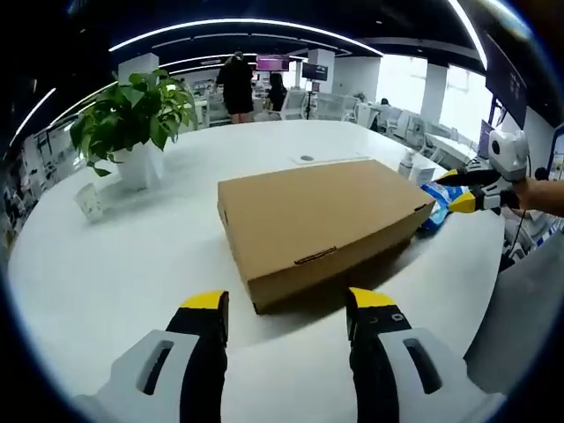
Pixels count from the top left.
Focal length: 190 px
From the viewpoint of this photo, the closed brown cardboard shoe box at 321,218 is 187 millimetres away.
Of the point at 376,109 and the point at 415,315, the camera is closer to the point at 415,315.
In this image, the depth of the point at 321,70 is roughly 3049 millimetres.
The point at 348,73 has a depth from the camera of 4998 millimetres.
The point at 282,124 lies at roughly 923 millimetres from the camera.
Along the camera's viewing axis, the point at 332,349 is 156 millimetres out.
